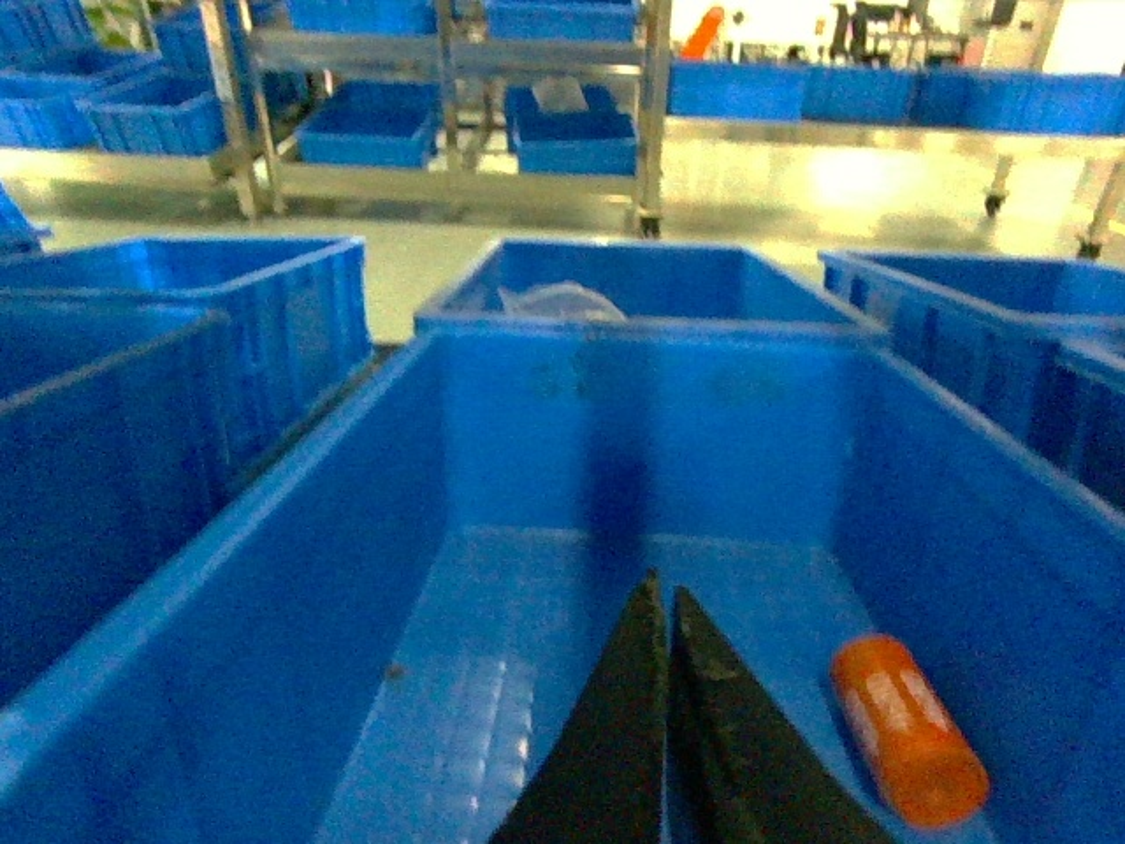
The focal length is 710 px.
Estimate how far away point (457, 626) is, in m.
0.434
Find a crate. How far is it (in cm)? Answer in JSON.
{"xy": [405, 605], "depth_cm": 42.0}
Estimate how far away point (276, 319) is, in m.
0.678
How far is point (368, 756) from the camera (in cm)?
33.8
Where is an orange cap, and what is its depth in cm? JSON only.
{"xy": [932, 778], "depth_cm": 30.5}
